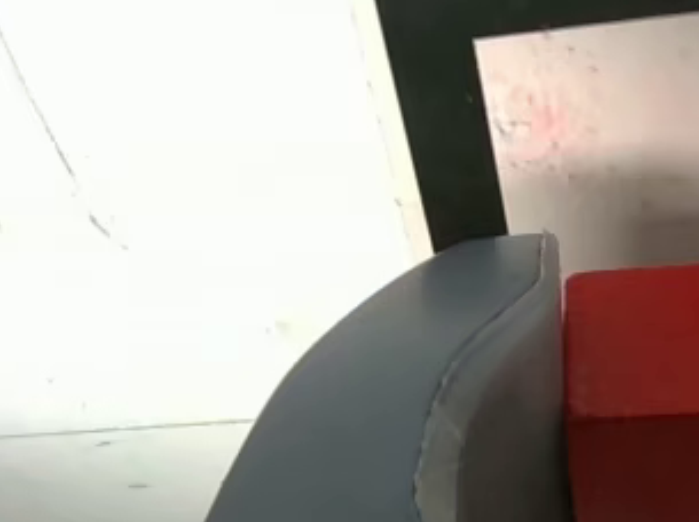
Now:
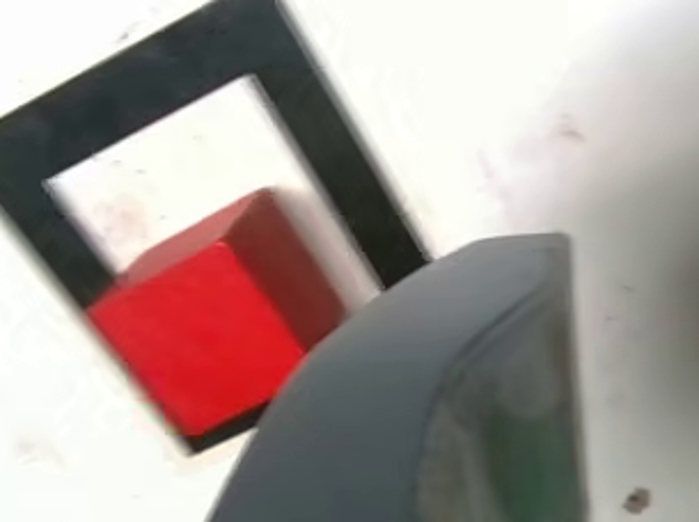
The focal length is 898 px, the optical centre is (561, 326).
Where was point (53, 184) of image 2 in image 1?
[480, 47]
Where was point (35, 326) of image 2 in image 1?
[366, 200]
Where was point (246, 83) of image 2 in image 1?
out of view
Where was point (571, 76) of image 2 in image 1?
out of view
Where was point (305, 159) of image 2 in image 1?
out of view
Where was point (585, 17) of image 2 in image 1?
out of view
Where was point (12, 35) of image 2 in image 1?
out of view
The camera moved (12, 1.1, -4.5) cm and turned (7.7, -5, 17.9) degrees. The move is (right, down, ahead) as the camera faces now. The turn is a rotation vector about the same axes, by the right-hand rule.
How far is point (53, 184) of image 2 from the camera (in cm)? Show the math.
Same point in image 1: (480, 47)
Lens distortion: small
With the camera's turn undone = (480, 47) rotated by (-7.7, 5, -17.9) degrees = (498, 199)
Shift in x = 498 - 53 = 445 px
Pixels from centre = 498 - 561 = -63 px
Depth = (focal length · move right - pixels from centre · move ahead) / shift = (898 · 12 - (-63) · (-4.5)) / 445 = (10776 - 283.5) / 445 = 10492.5 / 445 = 23.6 cm
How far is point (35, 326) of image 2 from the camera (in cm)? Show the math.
Same point in image 1: (366, 200)
Lens distortion: small
With the camera's turn undone = (366, 200) rotated by (-7.7, 5, -17.9) degrees = (436, 373)
Shift in x = 436 - 35 = 401 px
Pixels from centre = 436 - 561 = -125 px
Depth = (focal length · move right - pixels from centre · move ahead) / shift = (898 · 12 - (-125) · (-4.5)) / 401 = (10776 - 562.5) / 401 = 10213.5 / 401 = 25.5 cm
